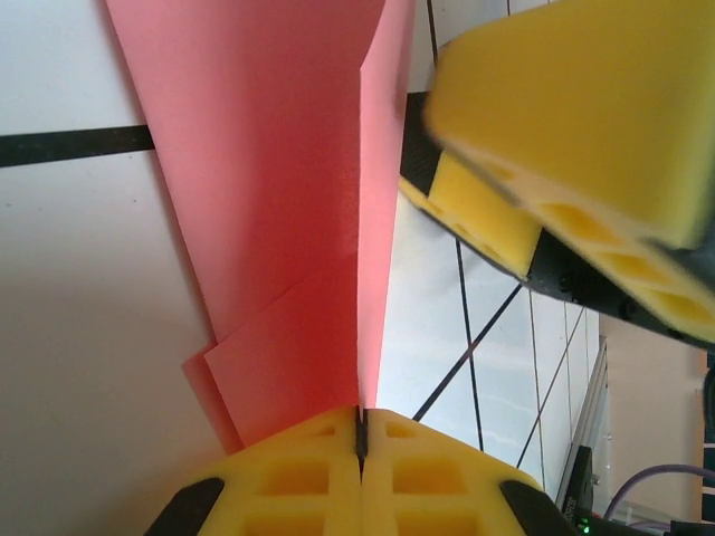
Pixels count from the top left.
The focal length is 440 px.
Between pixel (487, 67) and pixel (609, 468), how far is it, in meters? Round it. 0.76 metres.
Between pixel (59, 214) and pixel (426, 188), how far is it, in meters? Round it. 0.09 metres.
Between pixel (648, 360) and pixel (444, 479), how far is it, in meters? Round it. 0.64 metres.
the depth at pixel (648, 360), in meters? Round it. 0.58 metres.
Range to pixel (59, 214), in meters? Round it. 0.06 metres.
